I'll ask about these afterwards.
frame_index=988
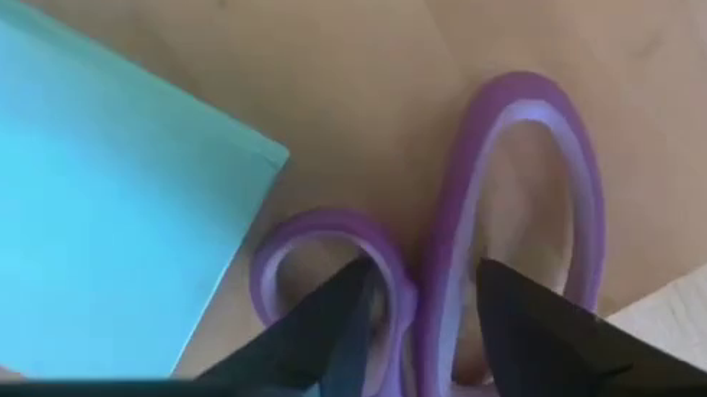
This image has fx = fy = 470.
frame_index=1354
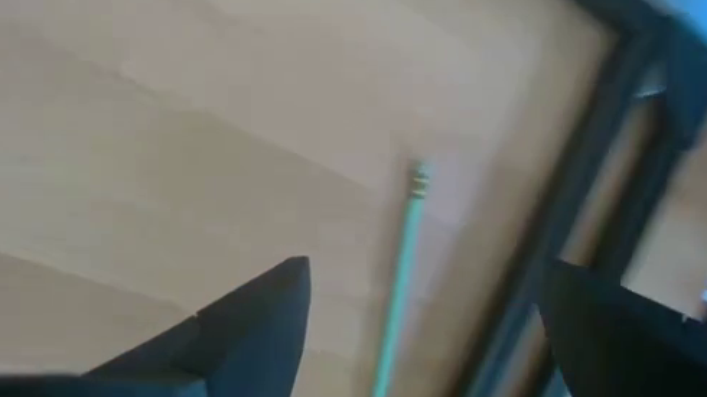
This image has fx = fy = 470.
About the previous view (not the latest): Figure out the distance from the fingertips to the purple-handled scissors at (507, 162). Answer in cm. That's about 3.2cm.
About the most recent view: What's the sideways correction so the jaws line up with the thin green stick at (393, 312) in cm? That's 0.8cm to the left.
